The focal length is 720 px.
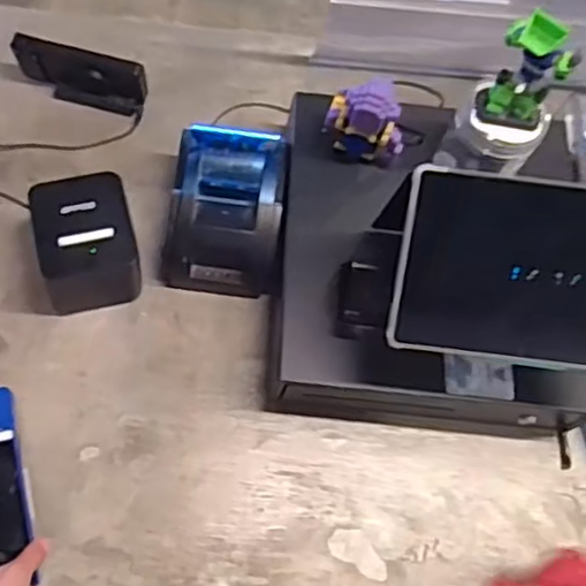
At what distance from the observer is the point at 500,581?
28.15 inches

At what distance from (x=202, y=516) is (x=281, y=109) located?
21.35 inches

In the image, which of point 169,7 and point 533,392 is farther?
point 169,7

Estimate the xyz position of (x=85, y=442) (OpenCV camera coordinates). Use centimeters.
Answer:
(-22.5, 16.2, 76.3)

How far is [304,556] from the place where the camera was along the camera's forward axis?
0.753 metres

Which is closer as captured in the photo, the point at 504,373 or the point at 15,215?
the point at 504,373

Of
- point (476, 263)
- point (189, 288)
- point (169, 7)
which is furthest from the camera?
point (169, 7)

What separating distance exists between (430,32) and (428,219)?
1.416 ft

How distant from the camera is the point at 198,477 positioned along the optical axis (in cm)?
77.0

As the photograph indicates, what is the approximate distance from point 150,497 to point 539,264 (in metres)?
0.448

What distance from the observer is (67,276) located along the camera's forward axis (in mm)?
751

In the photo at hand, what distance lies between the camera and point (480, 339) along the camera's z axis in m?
0.672

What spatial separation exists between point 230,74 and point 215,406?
0.470 m

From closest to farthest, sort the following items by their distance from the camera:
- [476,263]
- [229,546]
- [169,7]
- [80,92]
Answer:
[476,263]
[229,546]
[80,92]
[169,7]

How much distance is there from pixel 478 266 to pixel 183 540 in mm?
401

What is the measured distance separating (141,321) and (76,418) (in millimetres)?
132

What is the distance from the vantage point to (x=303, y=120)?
2.831 feet

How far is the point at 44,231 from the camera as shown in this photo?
0.742 m

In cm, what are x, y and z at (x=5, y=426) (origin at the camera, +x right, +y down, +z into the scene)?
(-29.4, 13.6, 71.0)

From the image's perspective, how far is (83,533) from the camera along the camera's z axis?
2.397ft

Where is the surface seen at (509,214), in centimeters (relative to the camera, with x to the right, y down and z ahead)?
(18.5, -6.7, 64.9)

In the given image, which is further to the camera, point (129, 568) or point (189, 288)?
point (189, 288)

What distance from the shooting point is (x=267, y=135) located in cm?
82.8
